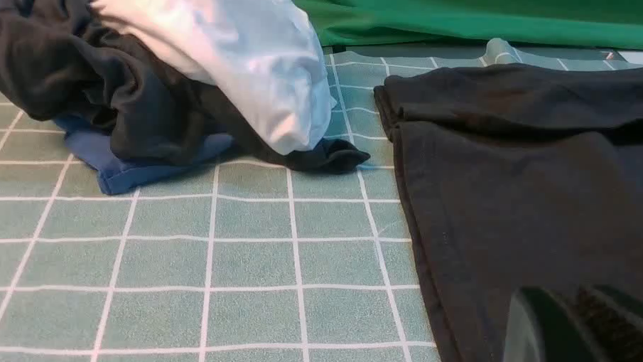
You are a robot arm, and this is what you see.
Next: depth of the point at [565, 203] minus depth of the point at [50, 273].
(1) 1.5 inches (2) 0.8 inches (3) 2.5 inches
Answer: (3)
Depth estimate for the point at [334, 87], please.
(1) 20.6 inches (2) 56.6 inches (3) 34.2 inches
Answer: (1)
Estimate the camera's range to the point at [298, 265].
(1) 13.7 inches (2) 38.9 inches (3) 19.4 inches (4) 27.5 inches
Answer: (1)
Estimate the true distance between the point at [99, 267] and the point at [565, 203].
(1) 23.1 inches (2) 10.8 inches
Answer: (2)
Depth ordering question: the point at [366, 335] in front of the point at [85, 83] relative to the camera?
(1) Yes (2) No
Answer: (1)
Guess how far the point at [99, 267] is from the lens.
(1) 13.3 inches (2) 8.6 inches
Answer: (1)
